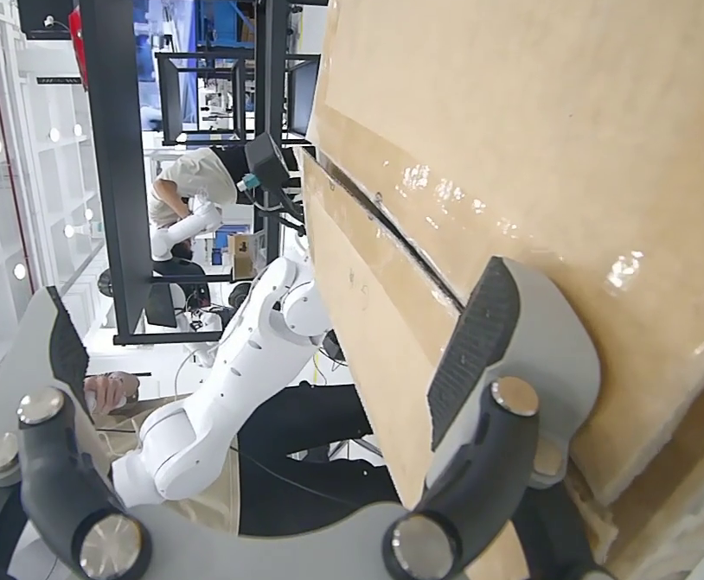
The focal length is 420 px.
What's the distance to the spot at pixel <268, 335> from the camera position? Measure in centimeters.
I'd estimate 52 centimeters.

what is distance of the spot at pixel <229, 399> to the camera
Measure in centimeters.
Approximately 56 centimeters.

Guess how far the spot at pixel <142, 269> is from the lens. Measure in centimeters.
The depth is 92 centimeters.

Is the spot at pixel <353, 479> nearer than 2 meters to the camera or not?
yes

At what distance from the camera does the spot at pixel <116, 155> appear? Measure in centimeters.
The depth is 74 centimeters.

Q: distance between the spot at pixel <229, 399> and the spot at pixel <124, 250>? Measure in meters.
I'd say 0.43 meters.

